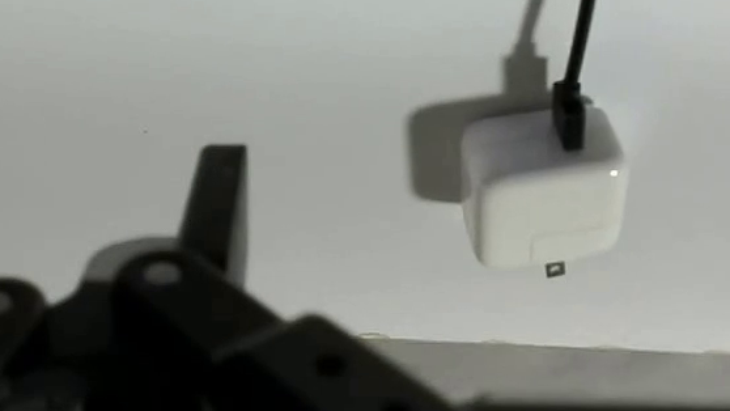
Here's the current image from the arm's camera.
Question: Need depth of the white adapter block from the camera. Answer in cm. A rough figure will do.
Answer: 28

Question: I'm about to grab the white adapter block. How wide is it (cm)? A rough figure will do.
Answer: 5

